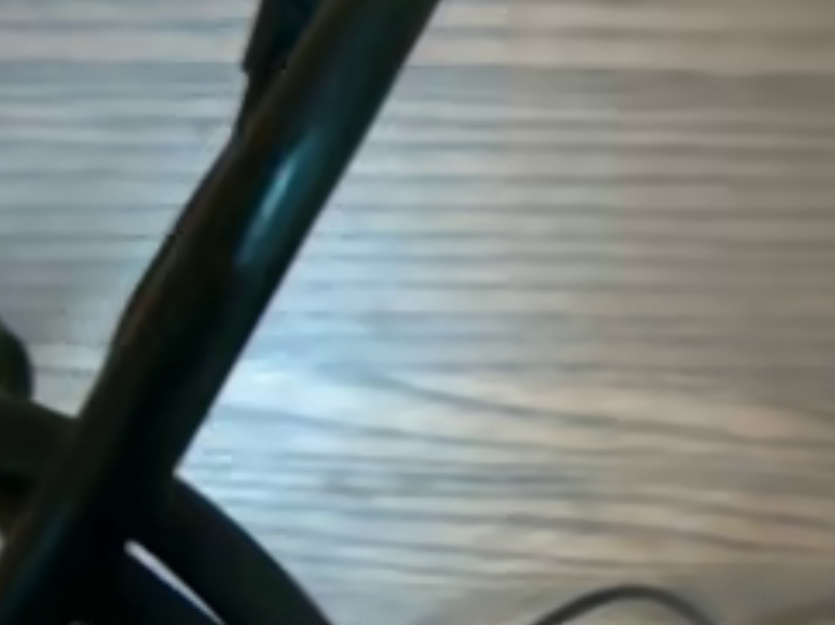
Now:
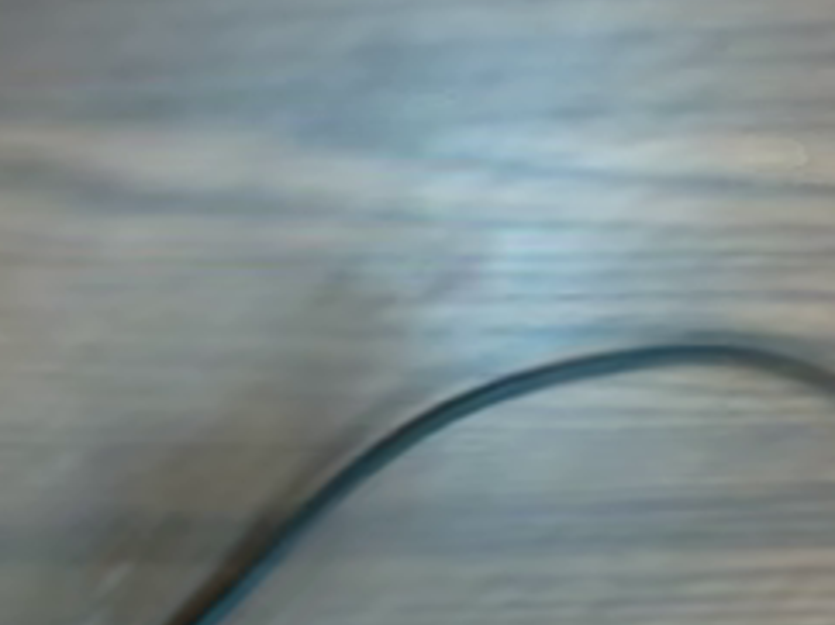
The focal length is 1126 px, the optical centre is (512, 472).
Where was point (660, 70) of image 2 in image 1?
[561, 342]
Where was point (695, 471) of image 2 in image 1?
[572, 621]
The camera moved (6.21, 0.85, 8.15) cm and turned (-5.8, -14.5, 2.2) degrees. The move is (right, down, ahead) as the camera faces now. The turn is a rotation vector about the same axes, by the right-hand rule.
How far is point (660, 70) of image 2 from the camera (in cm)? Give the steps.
In image 1: (561, 342)
Lens distortion: small
Without the rotation = (561, 342) rotated by (5.8, 14.5, -2.2) degrees = (852, 208)
Parallax in x = 852 - 660 = 192 px
Pixels from centre = 852 - 512 = 340 px
Depth = (focal length × move right - pixels from centre × move ahead) / parallax = (1126 × 6.21 - 340 × 8.15) / 192 = (6992.46 - 2771) / 192 = 4221.46 / 192 = 22.0 cm
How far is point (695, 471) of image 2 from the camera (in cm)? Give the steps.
In image 1: (572, 621)
Lens distortion: small
Without the rotation = (572, 621) rotated by (5.8, 14.5, -2.2) degrees = (870, 502)
Parallax in x = 870 - 695 = 175 px
Pixels from centre = 870 - 512 = 358 px
Depth = (focal length × move right - pixels from centre × move ahead) / parallax = (1126 × 6.21 - 358 × 8.15) / 175 = (6992.46 - 2917.7) / 175 = 4074.76 / 175 = 23.3 cm
